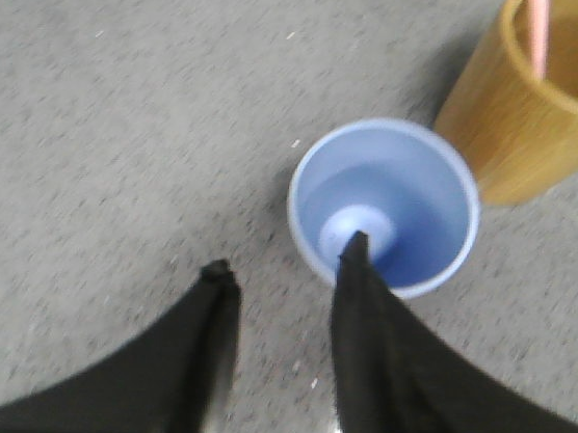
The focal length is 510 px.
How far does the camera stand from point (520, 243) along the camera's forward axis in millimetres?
310

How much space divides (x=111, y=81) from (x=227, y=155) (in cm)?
9.7

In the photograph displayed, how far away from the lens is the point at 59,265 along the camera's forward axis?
0.32 meters

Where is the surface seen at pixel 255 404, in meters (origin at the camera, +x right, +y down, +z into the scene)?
(-0.019, 0.105, 0.295)

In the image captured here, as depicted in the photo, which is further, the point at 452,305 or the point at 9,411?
the point at 452,305

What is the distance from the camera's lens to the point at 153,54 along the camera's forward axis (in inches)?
13.74

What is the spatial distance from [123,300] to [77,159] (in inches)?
3.84

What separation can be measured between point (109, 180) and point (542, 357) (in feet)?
0.92

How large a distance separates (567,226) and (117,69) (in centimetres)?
30.8

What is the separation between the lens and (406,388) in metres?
0.08

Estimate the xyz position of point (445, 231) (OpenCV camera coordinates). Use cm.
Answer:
(6.9, 0.6, 22.5)

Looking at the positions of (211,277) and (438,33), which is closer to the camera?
(211,277)

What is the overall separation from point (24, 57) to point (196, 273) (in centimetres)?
19.6

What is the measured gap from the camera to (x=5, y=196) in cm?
32.8

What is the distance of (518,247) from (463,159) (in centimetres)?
7.0

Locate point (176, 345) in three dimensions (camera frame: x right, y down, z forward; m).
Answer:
(-0.018, 0.020, 0.083)

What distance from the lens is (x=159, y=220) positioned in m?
0.32

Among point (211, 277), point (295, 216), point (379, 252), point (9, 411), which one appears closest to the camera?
point (9, 411)

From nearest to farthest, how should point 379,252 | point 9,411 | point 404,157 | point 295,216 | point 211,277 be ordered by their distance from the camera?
1. point 9,411
2. point 211,277
3. point 295,216
4. point 404,157
5. point 379,252

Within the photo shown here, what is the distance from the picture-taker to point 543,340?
0.976 feet

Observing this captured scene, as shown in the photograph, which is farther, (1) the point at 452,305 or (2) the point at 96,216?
(2) the point at 96,216

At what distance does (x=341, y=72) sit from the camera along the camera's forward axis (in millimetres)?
341

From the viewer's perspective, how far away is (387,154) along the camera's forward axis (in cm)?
23.1
